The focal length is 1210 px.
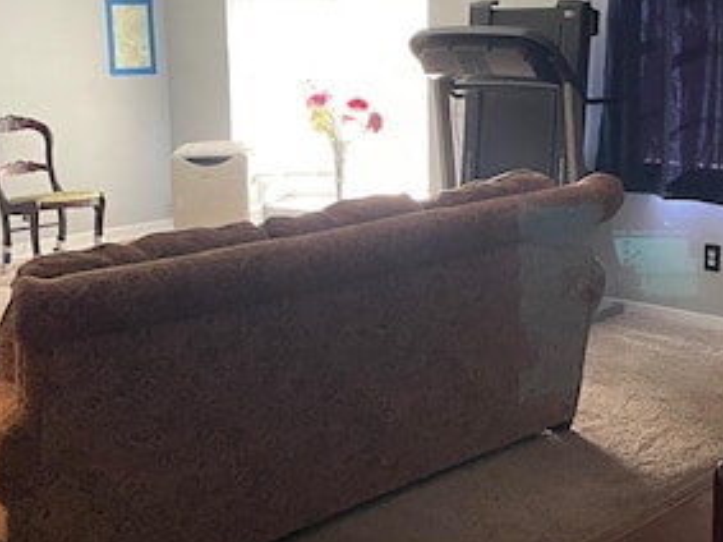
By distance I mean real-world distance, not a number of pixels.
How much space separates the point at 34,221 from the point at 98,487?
4471 mm

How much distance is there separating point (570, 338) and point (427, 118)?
293cm

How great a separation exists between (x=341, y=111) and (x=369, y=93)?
20 centimetres

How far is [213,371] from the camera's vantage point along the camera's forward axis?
2.94 m

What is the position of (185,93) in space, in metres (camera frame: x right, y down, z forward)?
(-1.16, -1.18, 8.07)

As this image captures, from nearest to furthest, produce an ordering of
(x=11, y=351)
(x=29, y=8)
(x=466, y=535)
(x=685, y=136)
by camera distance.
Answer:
(x=11, y=351)
(x=466, y=535)
(x=685, y=136)
(x=29, y=8)

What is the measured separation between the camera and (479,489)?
369 centimetres

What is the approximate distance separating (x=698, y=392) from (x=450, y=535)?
1.60 meters

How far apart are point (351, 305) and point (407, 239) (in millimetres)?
245

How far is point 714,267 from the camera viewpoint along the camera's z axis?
5.48m

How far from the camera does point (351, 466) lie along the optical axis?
134 inches

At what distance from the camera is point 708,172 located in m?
5.27

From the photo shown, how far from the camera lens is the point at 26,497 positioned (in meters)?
2.69

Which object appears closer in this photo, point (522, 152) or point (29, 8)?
point (522, 152)

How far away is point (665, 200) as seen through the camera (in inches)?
218

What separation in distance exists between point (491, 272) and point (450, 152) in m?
2.41

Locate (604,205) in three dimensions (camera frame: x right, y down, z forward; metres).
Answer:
(0.81, -0.22, 3.97)

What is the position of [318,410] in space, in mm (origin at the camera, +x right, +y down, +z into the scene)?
(-110, 363, 3231)

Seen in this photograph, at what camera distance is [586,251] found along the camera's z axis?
3.97 metres

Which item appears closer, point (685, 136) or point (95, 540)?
point (95, 540)

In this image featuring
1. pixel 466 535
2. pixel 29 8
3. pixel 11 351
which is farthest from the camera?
pixel 29 8

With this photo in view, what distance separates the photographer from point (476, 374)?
3.69 meters
